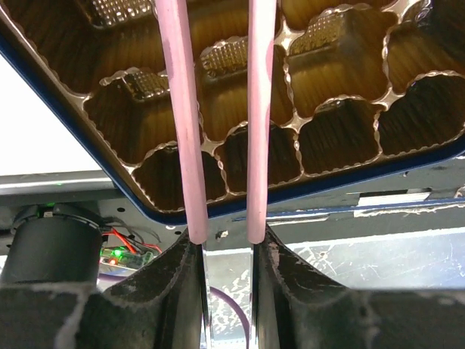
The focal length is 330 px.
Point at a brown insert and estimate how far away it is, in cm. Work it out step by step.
Pixel: (338, 144)
Edges: (299, 143), (372, 127)
Size in the image = √((372 - 299)² + (143 - 127)²) = 75 px
Real size ≈ 4.1 cm
Distance from the camera = focal length · real size / size in the image = 330 · 4.1 / 75 = 18.0 cm
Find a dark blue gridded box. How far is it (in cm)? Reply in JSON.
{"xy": [396, 68], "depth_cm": 15.5}
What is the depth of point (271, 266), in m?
0.09
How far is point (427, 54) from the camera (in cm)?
15.6
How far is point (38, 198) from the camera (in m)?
0.24
